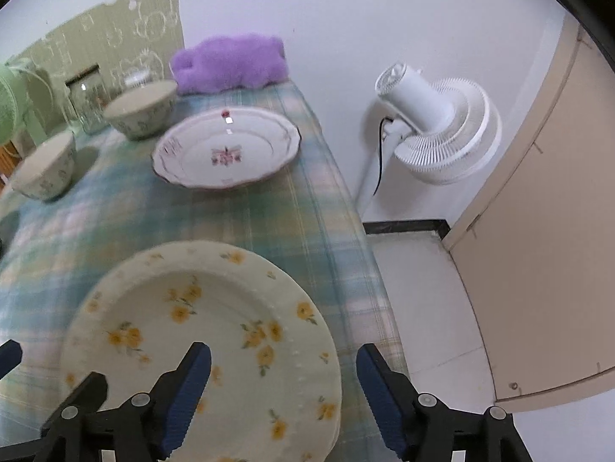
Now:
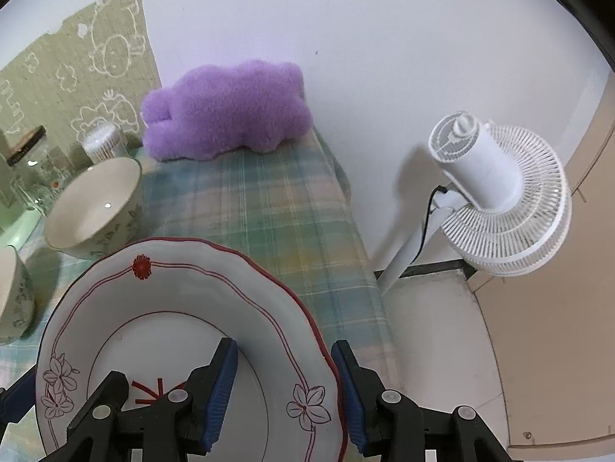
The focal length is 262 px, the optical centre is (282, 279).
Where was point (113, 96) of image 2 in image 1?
[148, 53]
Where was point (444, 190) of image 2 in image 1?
[391, 120]
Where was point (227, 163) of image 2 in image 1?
[229, 95]
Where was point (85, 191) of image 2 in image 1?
[130, 100]
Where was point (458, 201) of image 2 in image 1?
[404, 128]
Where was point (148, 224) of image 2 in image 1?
[173, 122]
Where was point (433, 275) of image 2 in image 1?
[408, 234]
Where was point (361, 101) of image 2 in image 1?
[327, 64]
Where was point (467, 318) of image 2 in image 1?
[443, 273]
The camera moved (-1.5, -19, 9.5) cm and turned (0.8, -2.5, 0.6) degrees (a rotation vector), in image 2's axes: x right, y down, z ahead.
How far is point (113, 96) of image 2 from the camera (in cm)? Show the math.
Match in image 1: (148, 53)
Lens distortion: too large to triangulate
Depth by eye: about 26.0 cm
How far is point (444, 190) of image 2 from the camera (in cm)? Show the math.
Match in image 1: (391, 120)
Lens distortion: too large to triangulate
Depth by eye: about 34.5 cm
